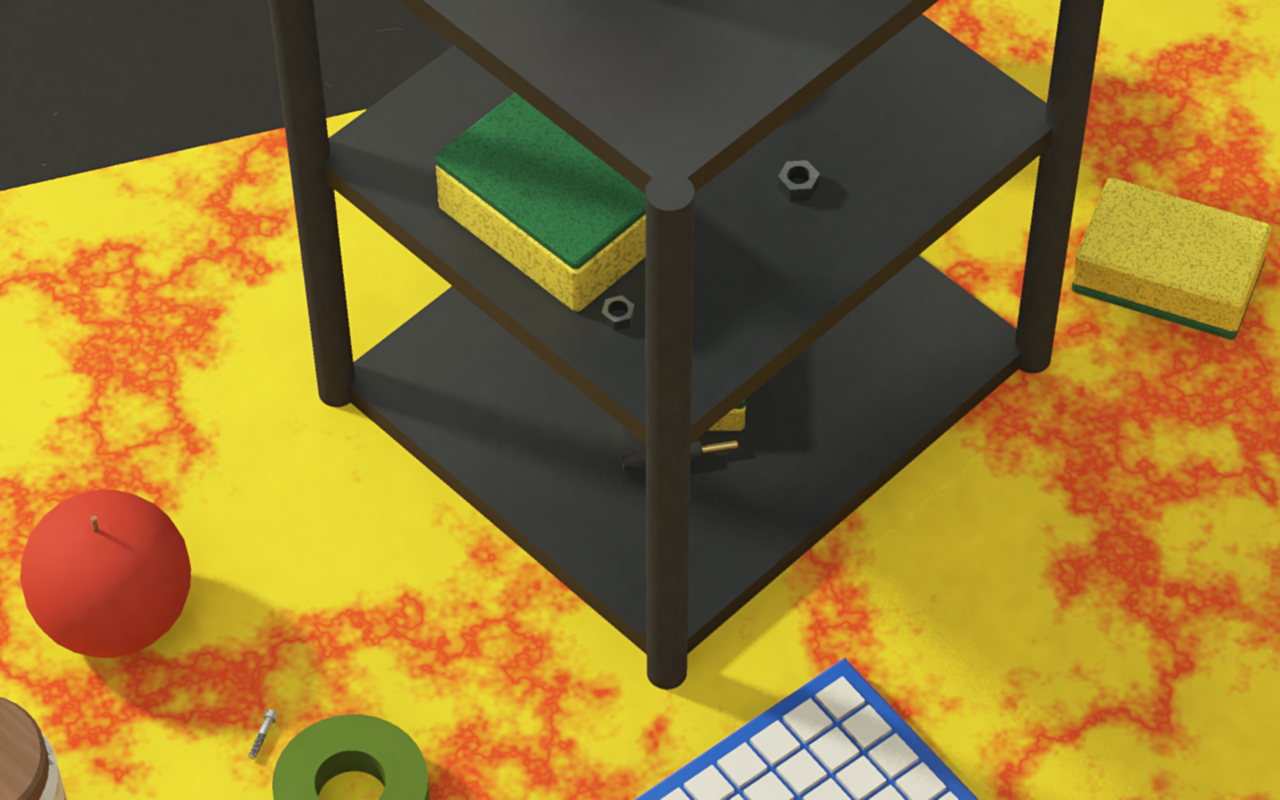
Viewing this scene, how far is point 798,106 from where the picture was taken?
1.458 meters

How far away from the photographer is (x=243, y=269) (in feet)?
6.058

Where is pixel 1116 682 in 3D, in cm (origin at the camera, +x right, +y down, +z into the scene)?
(22.0, 13.1, 170.5)

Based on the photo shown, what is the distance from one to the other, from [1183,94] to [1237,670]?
1.144ft

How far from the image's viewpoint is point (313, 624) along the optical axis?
1.724 meters

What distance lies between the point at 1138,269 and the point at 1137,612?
0.182m

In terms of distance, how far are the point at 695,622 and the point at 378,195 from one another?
25.0 centimetres

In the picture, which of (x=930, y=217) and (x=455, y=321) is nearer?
(x=930, y=217)

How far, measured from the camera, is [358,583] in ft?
5.701

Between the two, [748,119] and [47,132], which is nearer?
[748,119]

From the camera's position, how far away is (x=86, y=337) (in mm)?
1822

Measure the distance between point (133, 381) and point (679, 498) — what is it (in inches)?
13.93

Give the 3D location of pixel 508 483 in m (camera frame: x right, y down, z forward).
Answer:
(-0.063, 0.040, 1.754)

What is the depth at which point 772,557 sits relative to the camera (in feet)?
5.674

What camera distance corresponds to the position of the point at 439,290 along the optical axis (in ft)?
6.032

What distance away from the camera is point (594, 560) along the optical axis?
5.672 ft

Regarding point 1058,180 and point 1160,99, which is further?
point 1160,99
